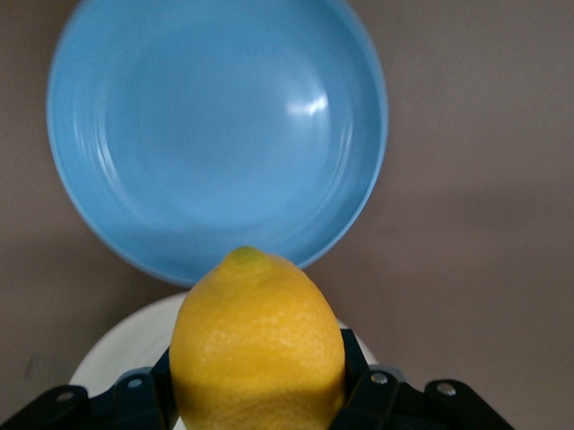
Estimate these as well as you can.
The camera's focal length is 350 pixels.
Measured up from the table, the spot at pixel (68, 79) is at 1.9 cm.
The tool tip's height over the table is 8.3 cm.
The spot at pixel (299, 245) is 1.9 cm above the table.
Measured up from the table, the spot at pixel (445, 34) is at 0.0 cm.
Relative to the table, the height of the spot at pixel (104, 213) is 1.9 cm.
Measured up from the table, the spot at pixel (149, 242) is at 1.9 cm.
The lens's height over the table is 23.7 cm.
